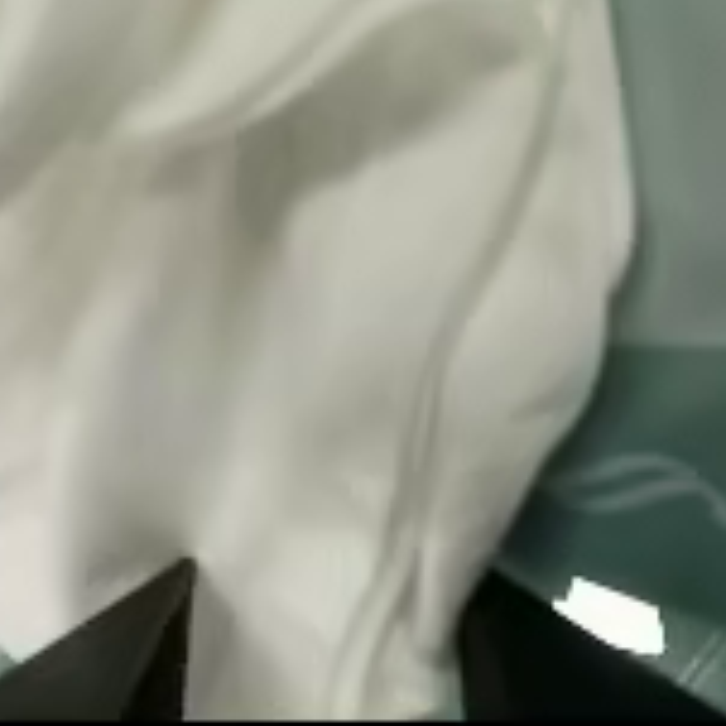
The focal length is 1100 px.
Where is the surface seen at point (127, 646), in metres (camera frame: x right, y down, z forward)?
(-0.033, 0.039, 0.151)

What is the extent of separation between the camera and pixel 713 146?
0.125 metres

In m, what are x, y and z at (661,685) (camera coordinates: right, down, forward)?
(0.038, 0.041, 0.142)

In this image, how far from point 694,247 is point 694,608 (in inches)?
2.11

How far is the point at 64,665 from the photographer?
0.142m

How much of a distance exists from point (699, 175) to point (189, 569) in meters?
0.108

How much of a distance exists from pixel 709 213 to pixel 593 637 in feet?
0.208

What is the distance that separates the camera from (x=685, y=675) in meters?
0.158

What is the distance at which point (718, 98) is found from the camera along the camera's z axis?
0.122 m

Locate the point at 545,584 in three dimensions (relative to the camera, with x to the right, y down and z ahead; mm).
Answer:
(28, 34, 169)

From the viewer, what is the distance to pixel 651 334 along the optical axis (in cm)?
14.0

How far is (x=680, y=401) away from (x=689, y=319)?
0.037ft

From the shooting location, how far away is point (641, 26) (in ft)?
0.407

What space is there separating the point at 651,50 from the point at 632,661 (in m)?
0.079

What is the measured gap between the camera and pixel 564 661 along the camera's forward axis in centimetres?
15.0

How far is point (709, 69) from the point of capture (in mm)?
121

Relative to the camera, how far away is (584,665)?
0.148m

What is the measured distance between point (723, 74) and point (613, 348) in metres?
0.038
